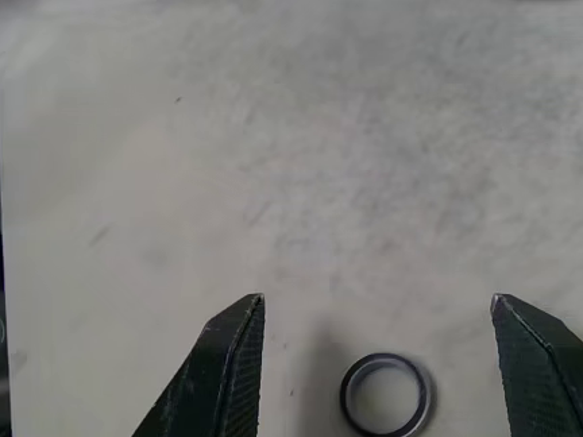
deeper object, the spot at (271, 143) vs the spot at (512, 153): spot at (271, 143)
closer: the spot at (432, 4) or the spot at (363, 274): spot at (363, 274)
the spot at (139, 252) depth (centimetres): 16
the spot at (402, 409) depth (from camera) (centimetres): 11
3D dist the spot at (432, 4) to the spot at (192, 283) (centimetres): 12
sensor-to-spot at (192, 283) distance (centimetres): 15
